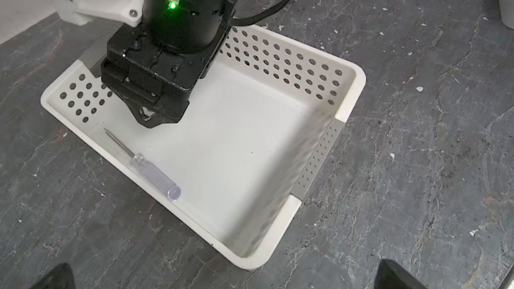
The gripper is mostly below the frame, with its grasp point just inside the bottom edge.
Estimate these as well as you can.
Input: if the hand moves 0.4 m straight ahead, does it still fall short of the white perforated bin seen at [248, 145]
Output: no
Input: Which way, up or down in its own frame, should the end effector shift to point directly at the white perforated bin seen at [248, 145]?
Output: down
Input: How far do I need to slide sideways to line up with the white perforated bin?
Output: right by 0.028 m
